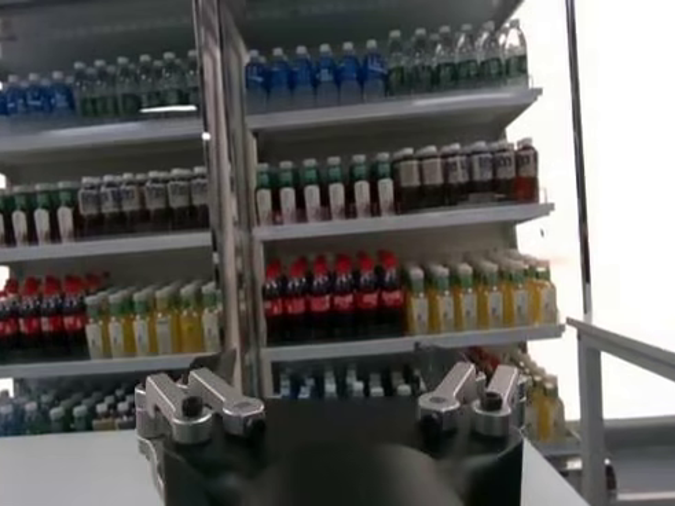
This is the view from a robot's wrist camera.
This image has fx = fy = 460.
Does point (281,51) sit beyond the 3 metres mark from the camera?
Nope.
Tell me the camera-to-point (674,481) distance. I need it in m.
Approximately 1.74 metres.
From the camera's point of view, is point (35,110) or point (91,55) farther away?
Point (91,55).
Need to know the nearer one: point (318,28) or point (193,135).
Point (193,135).
